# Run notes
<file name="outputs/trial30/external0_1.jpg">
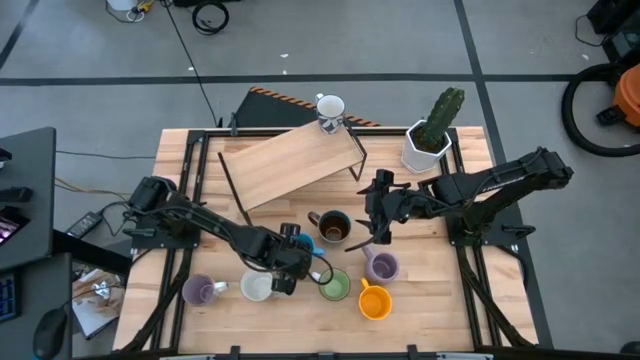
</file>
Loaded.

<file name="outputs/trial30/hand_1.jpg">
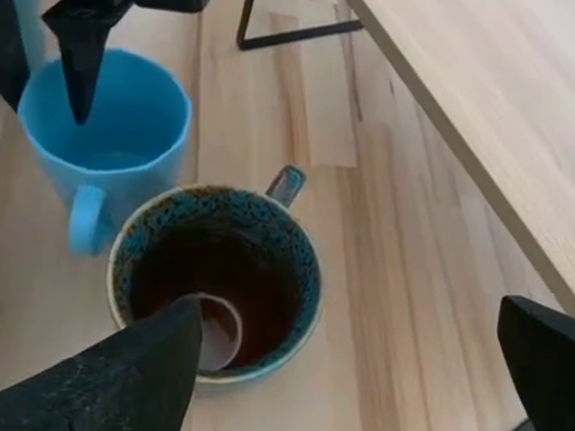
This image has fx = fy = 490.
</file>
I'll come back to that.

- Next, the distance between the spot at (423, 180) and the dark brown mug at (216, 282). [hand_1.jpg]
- Around 8.6 in.
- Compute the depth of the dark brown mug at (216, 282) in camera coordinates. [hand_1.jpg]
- Around 12.3 in.
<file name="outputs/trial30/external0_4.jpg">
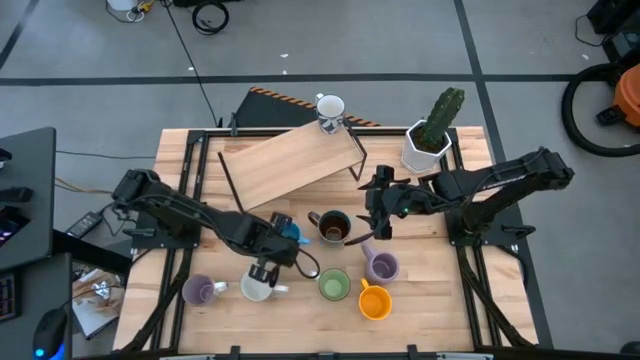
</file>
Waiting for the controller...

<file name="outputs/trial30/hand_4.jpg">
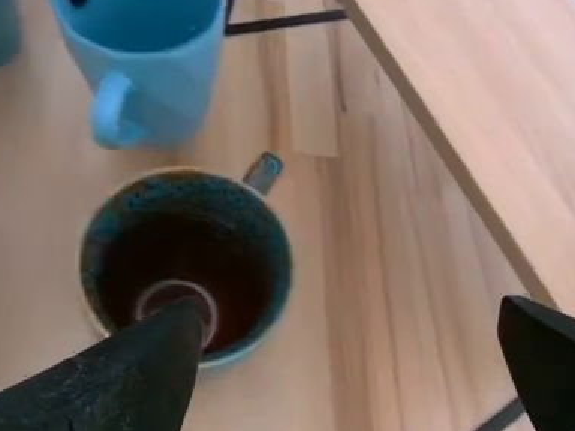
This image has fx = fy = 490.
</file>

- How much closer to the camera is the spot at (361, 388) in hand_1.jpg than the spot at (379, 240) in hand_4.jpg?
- 2.5 in.
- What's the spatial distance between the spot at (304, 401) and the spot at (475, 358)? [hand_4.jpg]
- Around 5.7 in.
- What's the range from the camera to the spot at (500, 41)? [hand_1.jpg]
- Around 12.1 in.
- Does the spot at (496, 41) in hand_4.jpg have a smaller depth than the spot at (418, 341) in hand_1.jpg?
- Yes.
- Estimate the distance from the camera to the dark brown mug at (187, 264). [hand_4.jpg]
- Around 12.0 in.
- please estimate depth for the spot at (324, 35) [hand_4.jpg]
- Around 18.9 in.
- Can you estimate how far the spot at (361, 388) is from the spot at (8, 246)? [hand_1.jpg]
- Around 9.9 in.
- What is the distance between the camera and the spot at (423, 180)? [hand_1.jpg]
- Around 17.0 in.
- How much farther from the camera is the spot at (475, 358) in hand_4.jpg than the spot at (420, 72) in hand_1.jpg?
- 3.6 in.
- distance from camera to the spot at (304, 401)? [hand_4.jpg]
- Around 12.5 in.
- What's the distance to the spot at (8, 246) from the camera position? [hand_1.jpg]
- Around 12.5 in.
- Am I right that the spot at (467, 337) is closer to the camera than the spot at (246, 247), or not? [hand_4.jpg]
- No.
